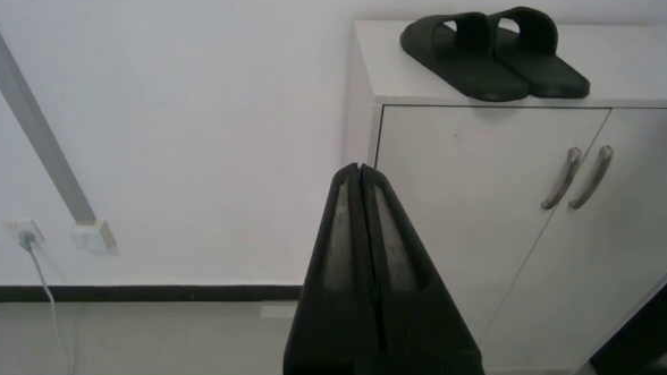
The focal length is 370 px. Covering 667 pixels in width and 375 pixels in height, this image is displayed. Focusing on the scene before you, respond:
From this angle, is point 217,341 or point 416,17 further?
point 217,341

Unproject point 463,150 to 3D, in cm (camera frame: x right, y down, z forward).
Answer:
(12.6, -3.6, 36.2)

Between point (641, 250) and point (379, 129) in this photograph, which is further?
point (641, 250)

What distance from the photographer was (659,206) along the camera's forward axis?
44.0 centimetres

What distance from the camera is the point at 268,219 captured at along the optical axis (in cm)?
72.2

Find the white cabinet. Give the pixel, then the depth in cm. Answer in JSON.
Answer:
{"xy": [466, 245], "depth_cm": 45.4}

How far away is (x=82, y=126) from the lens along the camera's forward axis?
0.582 metres

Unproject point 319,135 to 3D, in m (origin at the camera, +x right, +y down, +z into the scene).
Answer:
(-0.024, -0.087, 0.617)

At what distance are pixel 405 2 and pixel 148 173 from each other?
1.648ft

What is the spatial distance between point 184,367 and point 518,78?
81.0cm

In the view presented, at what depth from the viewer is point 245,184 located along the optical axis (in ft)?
2.192

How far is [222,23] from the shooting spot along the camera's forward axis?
19.98 inches

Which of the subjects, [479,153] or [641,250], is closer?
[479,153]

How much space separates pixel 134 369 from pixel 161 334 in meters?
0.083

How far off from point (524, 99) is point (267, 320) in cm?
72.2

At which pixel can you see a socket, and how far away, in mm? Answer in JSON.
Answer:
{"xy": [22, 233], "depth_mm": 705}

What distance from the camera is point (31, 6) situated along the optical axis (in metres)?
0.477

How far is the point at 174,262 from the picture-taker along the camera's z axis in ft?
2.576

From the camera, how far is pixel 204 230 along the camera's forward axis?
28.83 inches
